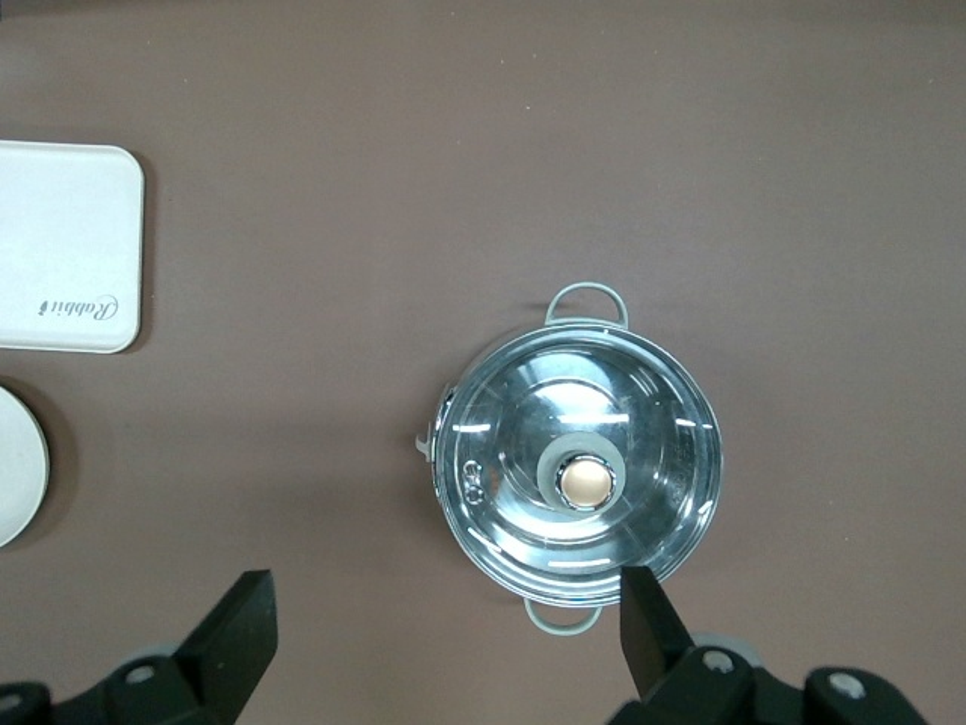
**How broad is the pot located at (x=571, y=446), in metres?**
Close to 0.239 metres.

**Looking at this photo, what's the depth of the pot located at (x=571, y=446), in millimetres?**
Roughly 455 millimetres.

